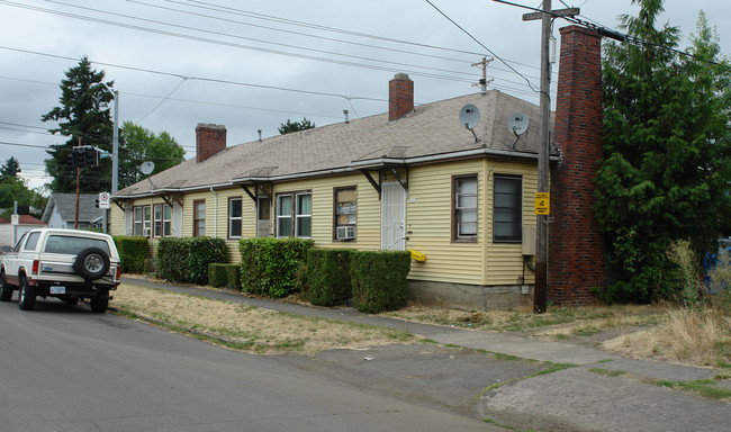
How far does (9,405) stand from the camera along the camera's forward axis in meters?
6.43

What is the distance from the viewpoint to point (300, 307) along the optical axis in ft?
52.3

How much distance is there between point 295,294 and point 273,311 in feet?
10.2

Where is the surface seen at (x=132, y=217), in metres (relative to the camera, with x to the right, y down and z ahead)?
(-11.58, 0.08, 31.98)

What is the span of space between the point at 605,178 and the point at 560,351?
6382 millimetres

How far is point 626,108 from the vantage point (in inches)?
604

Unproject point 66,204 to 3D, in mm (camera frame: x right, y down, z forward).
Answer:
(-27071, -1071, 58438)

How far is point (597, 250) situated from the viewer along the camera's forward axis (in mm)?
15664

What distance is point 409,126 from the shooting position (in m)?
18.9

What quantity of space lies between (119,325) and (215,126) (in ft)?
62.7

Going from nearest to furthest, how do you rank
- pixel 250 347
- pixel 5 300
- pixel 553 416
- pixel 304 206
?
pixel 553 416
pixel 250 347
pixel 5 300
pixel 304 206

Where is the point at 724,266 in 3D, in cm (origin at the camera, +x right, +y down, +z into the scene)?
(598, 83, 1073)

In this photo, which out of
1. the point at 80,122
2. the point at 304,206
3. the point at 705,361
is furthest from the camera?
the point at 80,122

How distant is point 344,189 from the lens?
1858cm

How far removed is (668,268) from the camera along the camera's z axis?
14.9 meters

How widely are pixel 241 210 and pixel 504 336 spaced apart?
14.0 m

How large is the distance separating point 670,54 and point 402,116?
814 cm

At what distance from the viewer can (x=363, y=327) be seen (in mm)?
12266

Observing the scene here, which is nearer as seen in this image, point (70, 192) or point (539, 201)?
point (539, 201)

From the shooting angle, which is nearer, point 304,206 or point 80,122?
point 304,206

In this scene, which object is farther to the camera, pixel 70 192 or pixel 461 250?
pixel 70 192

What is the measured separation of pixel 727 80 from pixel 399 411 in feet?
61.3

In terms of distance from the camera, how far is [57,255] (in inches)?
545
